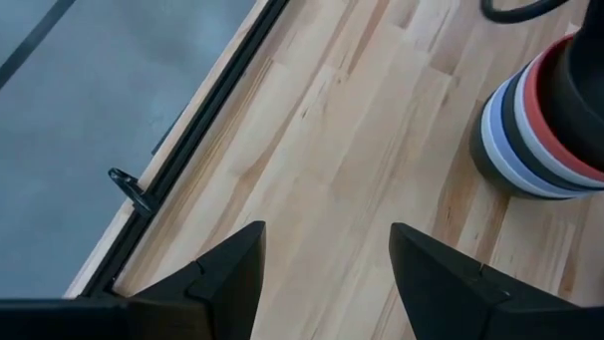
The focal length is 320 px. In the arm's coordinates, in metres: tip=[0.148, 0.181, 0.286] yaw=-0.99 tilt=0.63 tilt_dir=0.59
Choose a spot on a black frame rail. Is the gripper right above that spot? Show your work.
Black frame rail: at (198, 140)
Where the gripper would land: (313, 266)
Offset right in the image ≈ -0.157 m
Offset up in the image ≈ 0.168 m
Image right, in the arm's axes = (cos(yaw), sin(yaw)) = (cos(-0.99), sin(-0.99)) = (0.549, -0.836)
Image up, in the arm's axes = (-sin(yaw), cos(yaw)) = (0.836, 0.549)
Move = offset right × image right + offset up × image up = -0.157 × (0.549, -0.836) + 0.168 × (0.836, 0.549) = (0.054, 0.223) m
New position = tip + move = (0.148, 0.181) + (0.054, 0.223) = (0.202, 0.404) m
Distance to move = √(0.054² + 0.223²) = 0.229 m
Lined up (within 0.02 m)? 0.229 ≥ 0.02, so no
